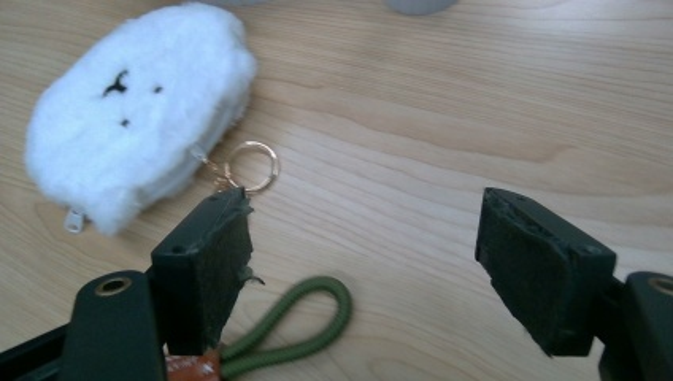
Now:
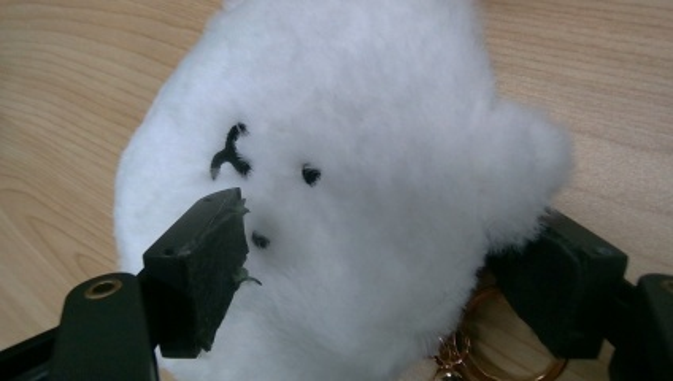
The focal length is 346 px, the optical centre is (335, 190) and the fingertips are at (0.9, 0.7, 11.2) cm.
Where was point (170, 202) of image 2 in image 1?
[73, 110]
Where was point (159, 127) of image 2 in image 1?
[74, 73]
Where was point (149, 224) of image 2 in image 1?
[58, 121]
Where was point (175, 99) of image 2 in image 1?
[88, 57]
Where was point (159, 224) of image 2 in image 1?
[65, 121]
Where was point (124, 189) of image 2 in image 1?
[41, 107]
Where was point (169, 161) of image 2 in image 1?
[77, 89]
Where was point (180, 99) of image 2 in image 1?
[91, 57]
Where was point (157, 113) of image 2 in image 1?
[75, 66]
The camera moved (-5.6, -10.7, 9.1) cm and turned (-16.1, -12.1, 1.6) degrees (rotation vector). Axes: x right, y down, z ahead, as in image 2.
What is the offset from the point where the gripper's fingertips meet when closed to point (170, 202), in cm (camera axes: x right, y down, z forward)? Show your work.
Match in image 1: (73, 110)
Lens distortion: small
With the camera's turn undone = (73, 110) rotated by (16.1, 12.1, -1.6) degrees = (151, 22)
Parallax in y = 22 - 202 = -180 px
Pixels from centre = 22 - 190 = -168 px
Depth = (focal length × move down - pixels from centre × move ahead) / parallax = (346 × (-10.7) - (-168) × 9.1) / (-180) = (-3702.2 - (-1528.8)) / (-180) = -2173.4 / (-180) = 12.1 cm
Right of the camera = (x - centre x) × depth / focal length = (170 - 335) × 12.1 / 346 = -5.8 cm
Down from the camera = (y - centre y) × depth / focal length = (202 - 190) × 12.1 / 346 = 0.4 cm
Offset = (right, down, depth) - fingertips = (-5.8, 0.4, 12.1) - (0.9, 0.7, 11.2) = (-6.7, -0.3, 0.9) cm
Between the fingers? no
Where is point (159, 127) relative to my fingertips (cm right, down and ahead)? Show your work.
Match in image 1: (74, 73)
Lens distortion: small
With the camera's turn undone = (74, 73) rotated by (16.1, 12.1, -1.6) degrees = (145, -18)
Parallax in y = -18 - 127 = -145 px
Pixels from centre = -18 - 190 = -208 px
Depth = (focal length × move down - pixels from centre × move ahead) / parallax = (346 × (-10.7) - (-208) × 9.1) / (-145) = (-3702.2 - (-1892.8)) / (-145) = -1809.4 / (-145) = 12.5 cm
Right of the camera = (x - centre x) × depth / focal length = (159 - 335) × 12.5 / 346 = -6.4 cm
Down from the camera = (y - centre y) × depth / focal length = (127 - 190) × 12.5 / 346 = -2.3 cm
Offset = (right, down, depth) - fingertips = (-6.4, -2.3, 12.5) - (0.9, 0.7, 11.2) = (-7.3, -3.0, 1.3) cm
Between the fingers? no
